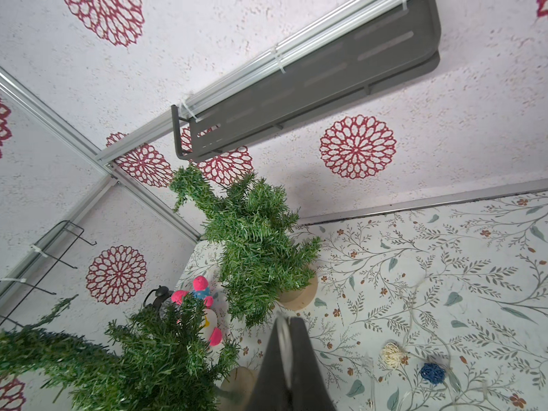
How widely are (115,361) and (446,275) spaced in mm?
541

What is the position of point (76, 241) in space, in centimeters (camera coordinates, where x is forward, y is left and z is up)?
(70.9, 56.8, -9.6)

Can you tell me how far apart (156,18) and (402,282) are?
2.186 ft

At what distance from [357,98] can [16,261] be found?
852mm

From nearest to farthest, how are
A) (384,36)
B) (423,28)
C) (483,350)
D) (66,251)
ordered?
(423,28), (384,36), (483,350), (66,251)

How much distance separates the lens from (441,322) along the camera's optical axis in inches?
15.10

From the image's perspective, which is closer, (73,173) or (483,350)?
(483,350)

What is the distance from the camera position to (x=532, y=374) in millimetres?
296

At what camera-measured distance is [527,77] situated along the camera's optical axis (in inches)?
13.20

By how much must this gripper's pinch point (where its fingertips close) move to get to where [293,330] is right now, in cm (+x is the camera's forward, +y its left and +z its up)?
(-1.0, 0.0, 0.6)

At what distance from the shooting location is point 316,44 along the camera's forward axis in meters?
0.36

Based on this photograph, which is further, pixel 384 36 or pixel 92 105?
pixel 92 105

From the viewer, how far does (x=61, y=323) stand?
0.66 m

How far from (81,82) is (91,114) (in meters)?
0.09

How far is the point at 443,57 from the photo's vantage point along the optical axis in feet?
1.15

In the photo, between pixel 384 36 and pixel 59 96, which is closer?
pixel 384 36

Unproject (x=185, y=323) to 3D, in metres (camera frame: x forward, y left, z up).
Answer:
(0.398, 0.145, -0.182)

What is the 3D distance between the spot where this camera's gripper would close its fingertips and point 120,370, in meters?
0.32

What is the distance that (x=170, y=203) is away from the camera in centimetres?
90.0

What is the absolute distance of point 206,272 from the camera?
82.2cm

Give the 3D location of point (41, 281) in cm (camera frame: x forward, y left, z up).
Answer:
(63.9, 59.5, -18.2)

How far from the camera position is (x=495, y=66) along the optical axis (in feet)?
1.11

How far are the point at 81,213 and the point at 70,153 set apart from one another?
0.17 m

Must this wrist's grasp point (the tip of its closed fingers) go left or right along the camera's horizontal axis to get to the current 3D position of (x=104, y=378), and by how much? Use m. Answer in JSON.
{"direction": "left", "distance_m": 0.206}

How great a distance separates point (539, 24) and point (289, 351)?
0.51 meters

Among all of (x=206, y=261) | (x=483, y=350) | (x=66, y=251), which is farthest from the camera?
(x=206, y=261)

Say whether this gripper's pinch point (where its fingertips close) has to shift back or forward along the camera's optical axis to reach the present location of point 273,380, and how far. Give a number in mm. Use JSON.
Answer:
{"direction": "back", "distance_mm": 31}
